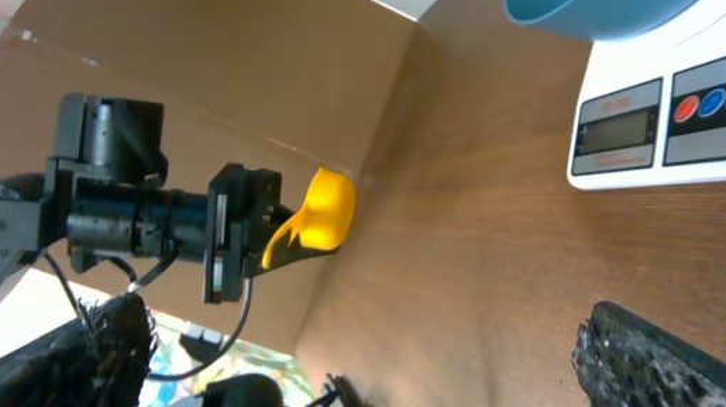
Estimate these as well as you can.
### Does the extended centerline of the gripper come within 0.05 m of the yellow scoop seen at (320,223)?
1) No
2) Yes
1

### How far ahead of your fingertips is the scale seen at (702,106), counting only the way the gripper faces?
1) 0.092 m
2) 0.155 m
2

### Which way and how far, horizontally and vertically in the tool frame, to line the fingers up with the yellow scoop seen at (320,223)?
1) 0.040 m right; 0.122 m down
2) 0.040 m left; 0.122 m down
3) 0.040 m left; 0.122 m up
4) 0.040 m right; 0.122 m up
2

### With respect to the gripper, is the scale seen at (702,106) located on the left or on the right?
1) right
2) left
1

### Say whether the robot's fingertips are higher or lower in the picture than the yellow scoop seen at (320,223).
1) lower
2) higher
1

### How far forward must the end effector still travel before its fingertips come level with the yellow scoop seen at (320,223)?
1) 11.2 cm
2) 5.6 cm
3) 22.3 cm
3

